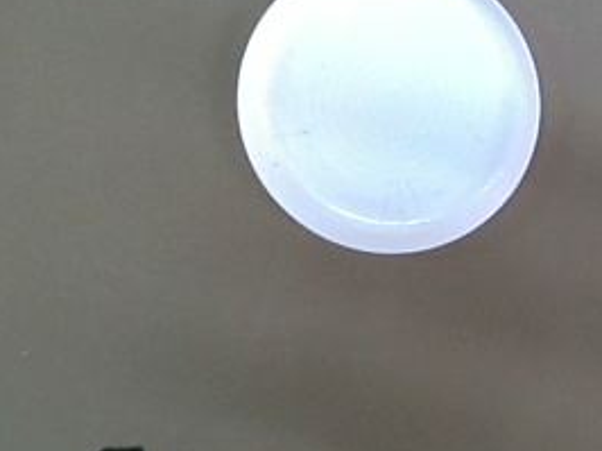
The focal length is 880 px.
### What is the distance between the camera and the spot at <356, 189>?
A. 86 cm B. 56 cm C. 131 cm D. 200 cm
B. 56 cm

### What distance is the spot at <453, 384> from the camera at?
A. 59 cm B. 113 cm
A. 59 cm

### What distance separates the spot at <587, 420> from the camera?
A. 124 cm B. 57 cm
B. 57 cm

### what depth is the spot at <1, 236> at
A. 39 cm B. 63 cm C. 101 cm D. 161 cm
B. 63 cm

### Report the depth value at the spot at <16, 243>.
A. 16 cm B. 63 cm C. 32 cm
B. 63 cm

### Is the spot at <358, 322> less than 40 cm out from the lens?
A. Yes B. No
B. No

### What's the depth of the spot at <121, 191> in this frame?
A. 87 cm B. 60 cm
B. 60 cm

